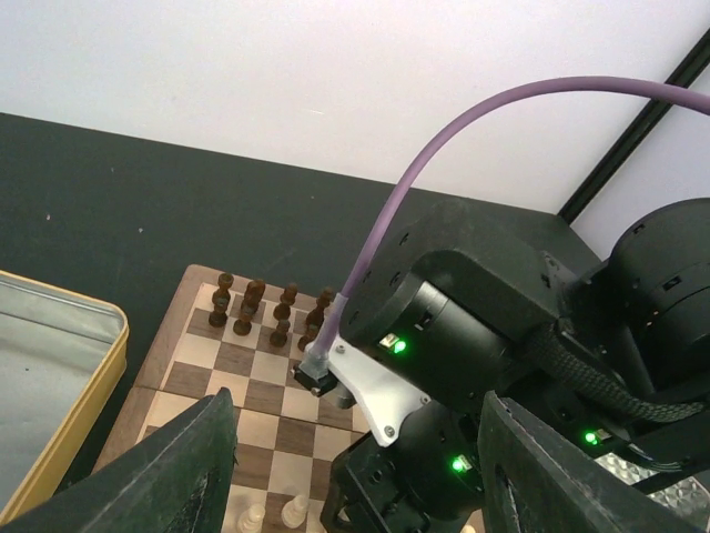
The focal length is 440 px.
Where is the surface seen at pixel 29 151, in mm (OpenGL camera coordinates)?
(-379, 137, -498)

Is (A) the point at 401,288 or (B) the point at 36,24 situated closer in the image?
(A) the point at 401,288

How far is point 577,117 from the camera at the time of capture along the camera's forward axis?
818mm

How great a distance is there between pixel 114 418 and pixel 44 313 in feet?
0.33

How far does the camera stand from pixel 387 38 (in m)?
0.62

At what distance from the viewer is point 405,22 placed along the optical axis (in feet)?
2.00

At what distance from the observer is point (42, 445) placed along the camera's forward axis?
0.29 meters

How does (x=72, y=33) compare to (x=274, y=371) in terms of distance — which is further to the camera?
(x=72, y=33)

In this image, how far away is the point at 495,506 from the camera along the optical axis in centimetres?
8.4

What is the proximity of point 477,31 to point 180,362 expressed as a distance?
61.6cm

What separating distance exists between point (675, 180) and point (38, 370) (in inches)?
39.29

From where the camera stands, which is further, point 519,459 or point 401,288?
point 401,288

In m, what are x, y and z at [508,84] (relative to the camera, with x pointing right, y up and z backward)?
(0.256, 0.311, -0.728)

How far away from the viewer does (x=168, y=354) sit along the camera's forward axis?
0.35 meters

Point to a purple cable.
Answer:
(440, 139)

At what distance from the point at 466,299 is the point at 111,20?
583mm

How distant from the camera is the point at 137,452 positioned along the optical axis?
0.214 feet

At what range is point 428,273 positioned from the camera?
0.15 metres
